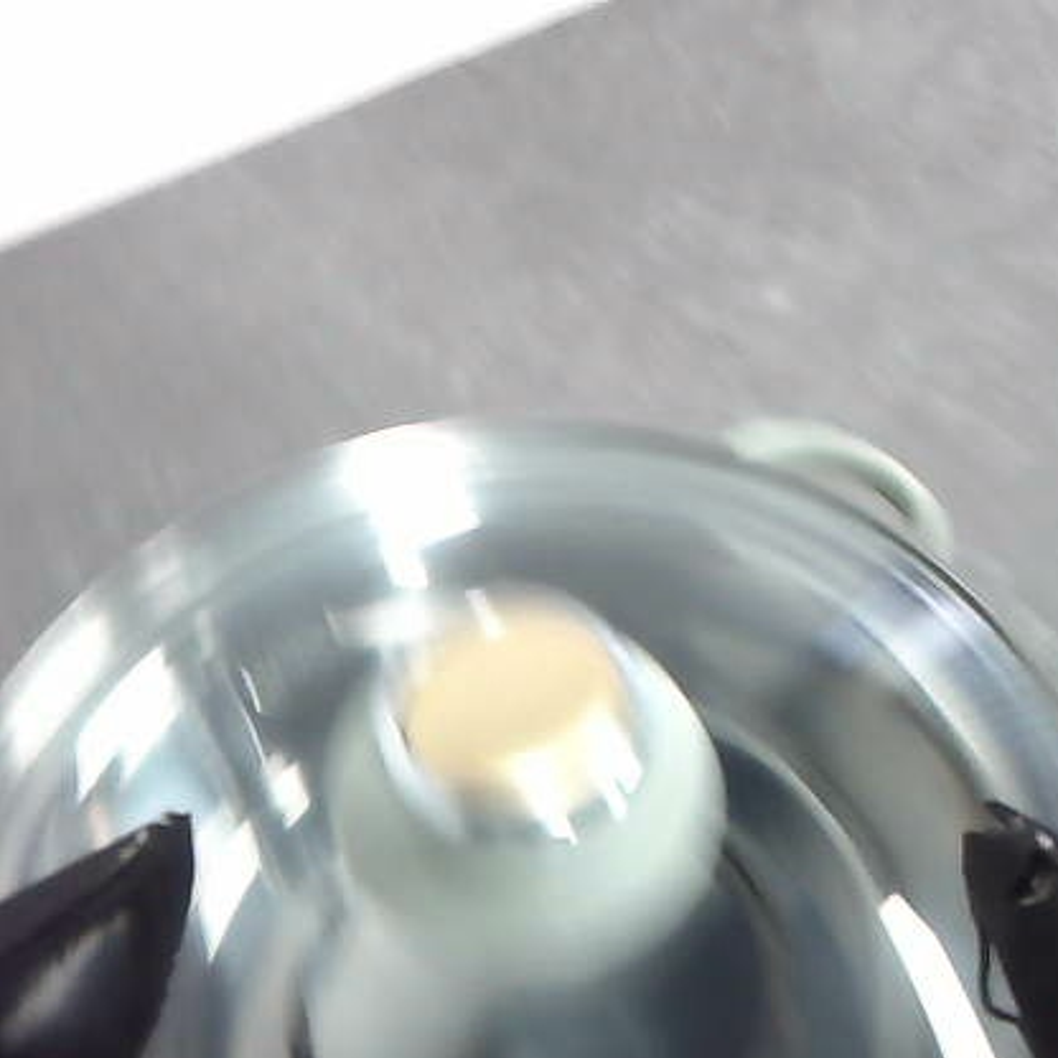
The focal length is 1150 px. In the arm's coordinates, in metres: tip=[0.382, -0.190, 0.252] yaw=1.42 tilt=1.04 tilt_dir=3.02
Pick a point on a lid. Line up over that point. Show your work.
Lid: pixel (581, 748)
Going straight down, the gripper lands: below the picture
Gap right in the picture ≈ -0.003 m
Gap up in the picture ≈ 0.040 m
Picture right, in the arm's axes = (cos(yaw), sin(yaw)) = (cos(1.42), sin(1.42)) = (0.150, 0.989)
Picture up, in the arm's axes = (-sin(yaw), cos(yaw)) = (-0.989, 0.150)
Move = gap right × picture right + gap up × picture up = -0.003 × (0.150, 0.989) + 0.040 × (-0.989, 0.150) = (-0.040, 0.003) m
Target = tip + move = (0.382, -0.190) + (-0.040, 0.003) = (0.342, -0.187) m
Length of the move = √((-0.040)² + 0.003²) = 0.040 m
Lined up before moving (within 0.02 m)? 0.040 ≥ 0.02, so no
